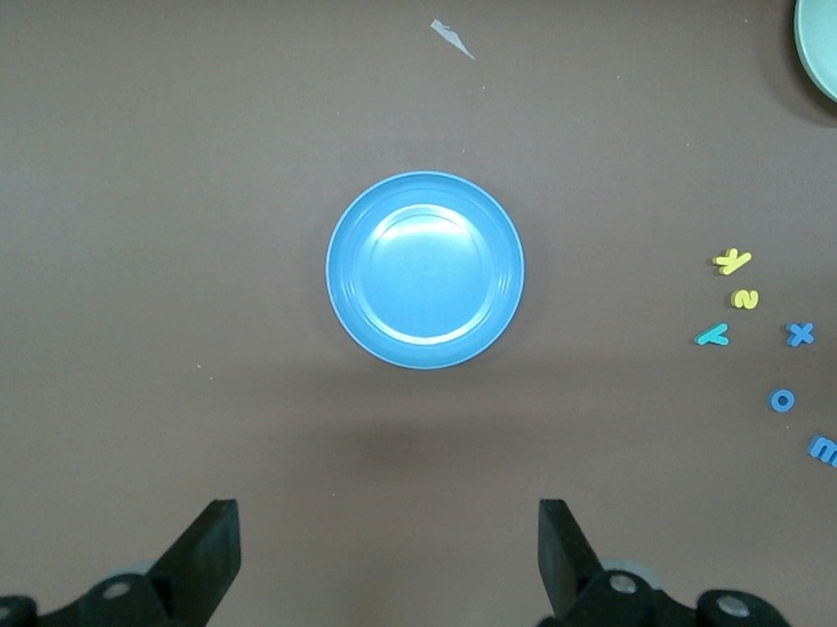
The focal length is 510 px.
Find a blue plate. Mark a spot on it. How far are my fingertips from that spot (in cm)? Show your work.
Where the fingertips would meet: pixel (390, 510), depth ≈ 16.4 cm
Blue plate: pixel (425, 254), depth ≈ 52.0 cm
Forward = object depth − fingertip depth = 52.0 − 16.4 = 35.6 cm
Right of the fingertips ≈ 1.4 cm
Down from the fingertips ≈ -12.9 cm
Distance = √(forward² + right² + down²) = √(35.6² + 1.4² + (-12.9)²) = 37.9 cm
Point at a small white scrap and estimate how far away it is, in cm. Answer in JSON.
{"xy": [451, 38], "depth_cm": 50.2}
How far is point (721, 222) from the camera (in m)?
0.527
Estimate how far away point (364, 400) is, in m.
0.547
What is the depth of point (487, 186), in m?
0.520
